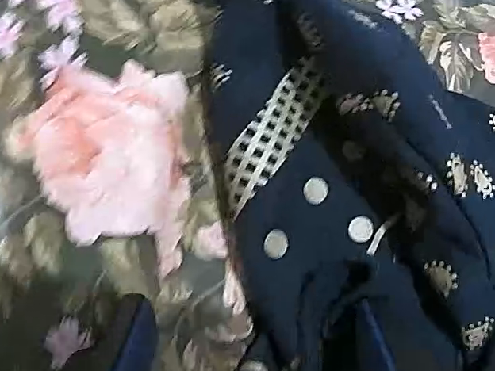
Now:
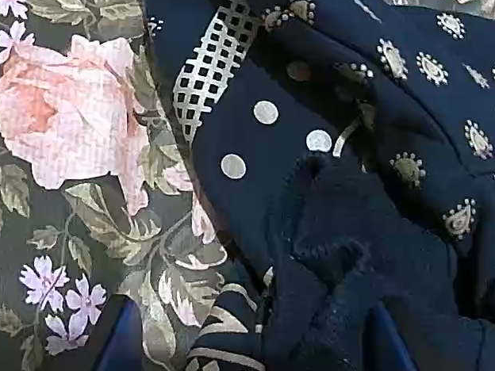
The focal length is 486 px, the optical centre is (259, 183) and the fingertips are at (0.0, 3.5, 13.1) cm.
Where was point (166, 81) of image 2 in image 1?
[220, 136]
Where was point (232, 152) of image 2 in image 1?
[276, 228]
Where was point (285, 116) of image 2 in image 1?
[333, 198]
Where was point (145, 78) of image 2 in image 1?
[195, 122]
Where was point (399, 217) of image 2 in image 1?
[420, 312]
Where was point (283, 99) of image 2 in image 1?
[334, 179]
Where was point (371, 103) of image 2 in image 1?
[423, 208]
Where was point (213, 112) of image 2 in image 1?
[267, 185]
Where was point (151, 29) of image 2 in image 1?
[217, 76]
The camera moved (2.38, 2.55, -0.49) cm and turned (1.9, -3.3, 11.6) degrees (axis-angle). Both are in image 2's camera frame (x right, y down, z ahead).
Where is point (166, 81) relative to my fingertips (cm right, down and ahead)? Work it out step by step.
Same point in image 1: (220, 136)
Lens distortion: small
With the camera's turn undone = (220, 136) rotated by (-1.9, 3.3, -11.6) degrees = (241, 158)
Disparity in y = 158 - 81 = 77 px
Pixels from centre = 158 - 183 = -25 px
Depth = (focal length * move down - pixels from centre * move ahead) / disparity = (486 * 2.55 - (-25) * (-0.49)) / 77 = (1239.3 - 12.25) / 77 = 1227.05 / 77 = 15.9 cm
Right of the camera = (x - centre x) * depth / focal length = (166 - 259) * 15.9 / 486 = -3.0 cm
Down from the camera = (y - centre y) * depth / focal length = (81 - 183) * 15.9 / 486 = -3.3 cm
Offset = (right, down, depth) - fingertips = (-3.0, -3.3, 15.9) - (0.0, 3.5, 13.1) = (-3.0, -6.8, 2.8) cm
Would the fingertips close on that exact spot? no
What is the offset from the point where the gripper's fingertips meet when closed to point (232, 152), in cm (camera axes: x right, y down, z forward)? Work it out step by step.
Same point in image 1: (276, 228)
Lens distortion: small
With the camera's turn undone = (276, 228) rotated by (-1.9, 3.3, -11.6) degrees = (314, 237)
Disparity in y = 237 - 152 = 85 px
Pixels from centre = 237 - 183 = 54 px
Depth = (focal length * move down - pixels from centre * move ahead) / disparity = (486 * 2.55 - 54 * (-0.49)) / 85 = (1239.3 - (-26.46)) / 85 = 1265.76 / 85 = 14.9 cm
Right of the camera = (x - centre x) * depth / focal length = (232 - 259) * 14.9 / 486 = -0.8 cm
Down from the camera = (y - centre y) * depth / focal length = (152 - 183) * 14.9 / 486 = -1.0 cm
Offset = (right, down, depth) - fingertips = (-0.8, -1.0, 14.9) - (0.0, 3.5, 13.1) = (-0.8, -4.5, 1.8) cm
Would the fingertips close on that exact spot? no
